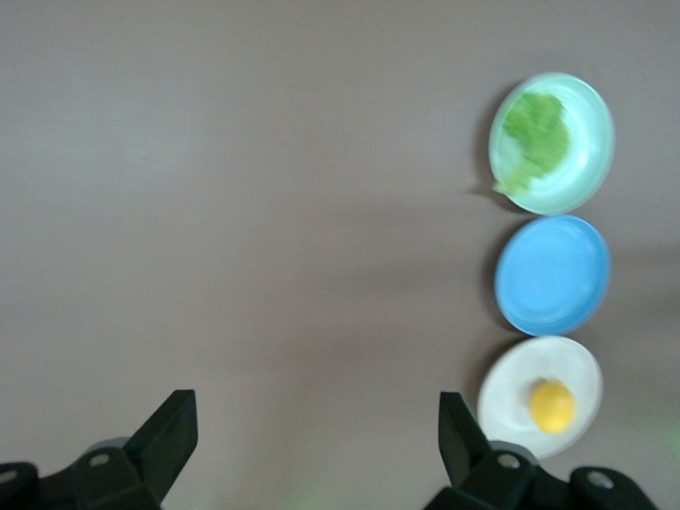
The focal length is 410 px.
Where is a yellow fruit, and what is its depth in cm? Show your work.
Location: (554, 404)
Edge pixels: (553, 380), (553, 432)
Size in the image = 432 - 380 = 52 px
Real size ~ 8.3 cm
Depth = focal length * real size / size in the image = 410 * 8.3 / 52 = 65.4 cm
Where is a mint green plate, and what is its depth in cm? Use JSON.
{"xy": [556, 193], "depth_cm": 63.3}
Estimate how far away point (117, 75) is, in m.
0.500
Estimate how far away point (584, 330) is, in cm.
70.9
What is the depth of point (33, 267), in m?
0.527
